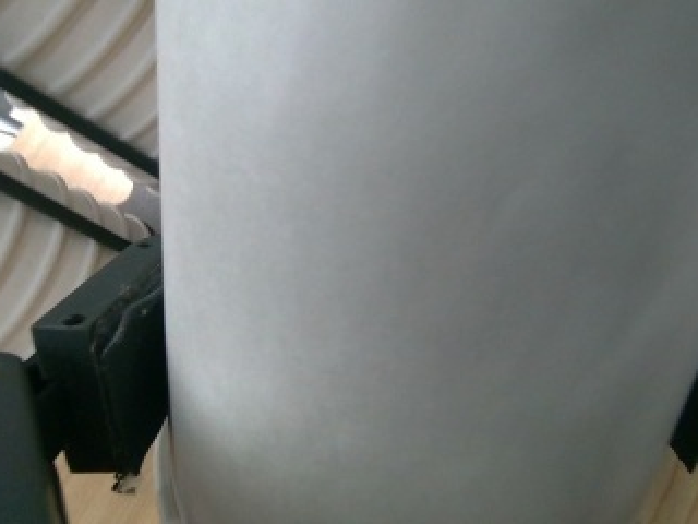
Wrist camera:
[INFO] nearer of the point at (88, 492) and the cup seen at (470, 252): cup seen at (470, 252)
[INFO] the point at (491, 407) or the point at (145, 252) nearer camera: point at (491, 407)
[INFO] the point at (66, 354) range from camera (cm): 6.6
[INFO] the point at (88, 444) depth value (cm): 7.1
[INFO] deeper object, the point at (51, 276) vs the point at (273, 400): point at (51, 276)
